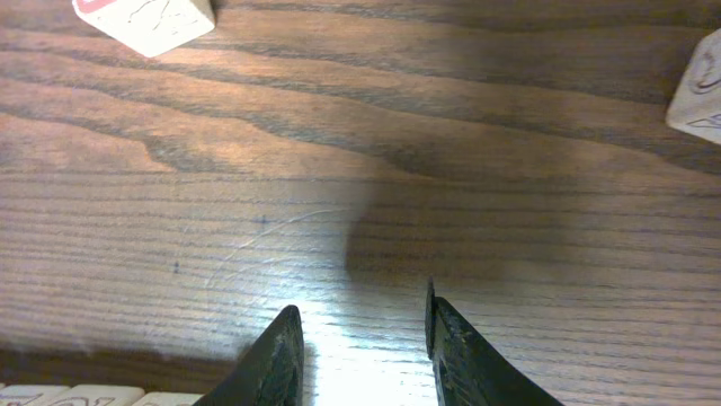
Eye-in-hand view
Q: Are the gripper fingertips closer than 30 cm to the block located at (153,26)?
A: yes
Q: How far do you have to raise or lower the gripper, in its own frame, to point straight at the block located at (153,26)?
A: up by 7.4 cm
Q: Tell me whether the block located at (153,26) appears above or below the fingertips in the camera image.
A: above
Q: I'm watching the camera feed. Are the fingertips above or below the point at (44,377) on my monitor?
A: above
